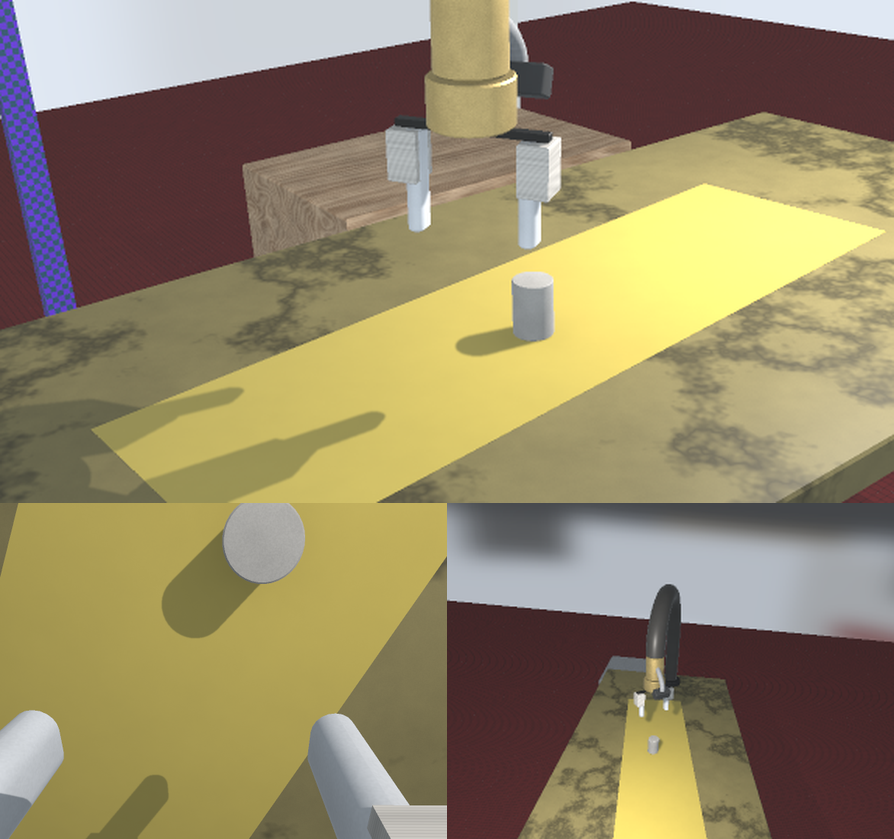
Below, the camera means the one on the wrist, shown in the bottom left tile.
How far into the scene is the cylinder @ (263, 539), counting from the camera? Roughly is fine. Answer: 5 in
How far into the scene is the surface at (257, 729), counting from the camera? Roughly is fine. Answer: 8 in
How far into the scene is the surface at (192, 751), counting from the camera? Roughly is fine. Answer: 9 in
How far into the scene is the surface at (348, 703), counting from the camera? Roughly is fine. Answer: 8 in
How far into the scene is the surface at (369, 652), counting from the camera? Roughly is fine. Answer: 8 in
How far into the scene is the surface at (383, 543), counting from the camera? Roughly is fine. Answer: 7 in
